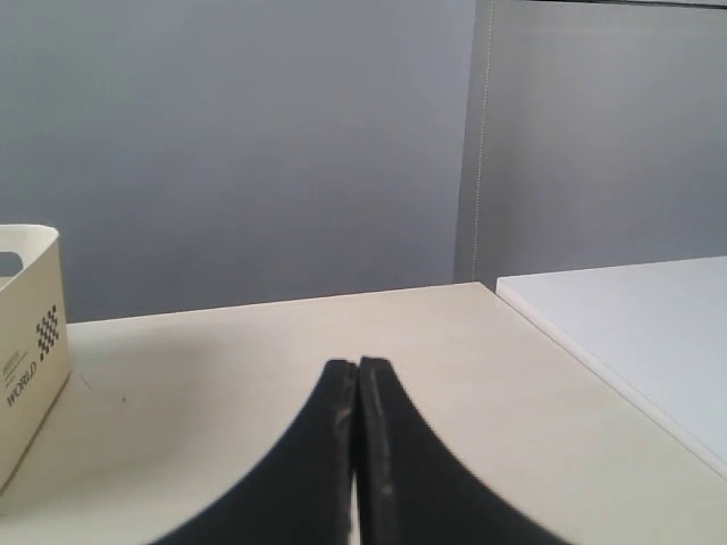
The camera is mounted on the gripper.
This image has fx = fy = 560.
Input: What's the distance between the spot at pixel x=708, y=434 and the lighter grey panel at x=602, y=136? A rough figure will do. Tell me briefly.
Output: About 760 mm.
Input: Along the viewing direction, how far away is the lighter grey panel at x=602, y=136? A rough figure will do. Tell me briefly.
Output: The lighter grey panel at x=602, y=136 sits about 1102 mm away.
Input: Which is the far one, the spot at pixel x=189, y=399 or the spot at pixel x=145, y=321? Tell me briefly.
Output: The spot at pixel x=145, y=321 lies farther out.
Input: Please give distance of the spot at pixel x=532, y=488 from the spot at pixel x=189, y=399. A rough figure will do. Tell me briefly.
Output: Around 303 mm, point to point.
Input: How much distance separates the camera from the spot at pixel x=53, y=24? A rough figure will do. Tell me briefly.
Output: The camera is 801 mm from the spot at pixel x=53, y=24.
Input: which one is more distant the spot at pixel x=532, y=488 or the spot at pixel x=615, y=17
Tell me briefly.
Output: The spot at pixel x=615, y=17 sits farther back.
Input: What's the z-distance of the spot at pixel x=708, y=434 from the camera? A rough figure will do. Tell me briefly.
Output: It's roughly 465 mm from the lens.
